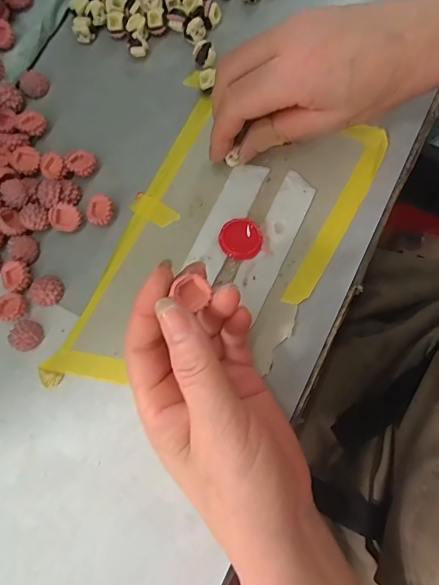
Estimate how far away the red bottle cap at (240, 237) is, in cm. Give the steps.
Edges: (218, 239), (263, 239)
True size ≈ 3.0 cm
Apparent size = 263 - 218 = 45 px
Focal length ≈ 360 px
Distance = focal length · true size / apparent size = 360 · 3.0 / 45 = 24.0 cm
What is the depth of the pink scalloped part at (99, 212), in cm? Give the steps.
Edges: (101, 194), (101, 226)
True size ≈ 2.2 cm
Apparent size = 226 - 194 = 32 px
Distance = focal length · true size / apparent size = 360 · 2.2 / 32 = 24.8 cm
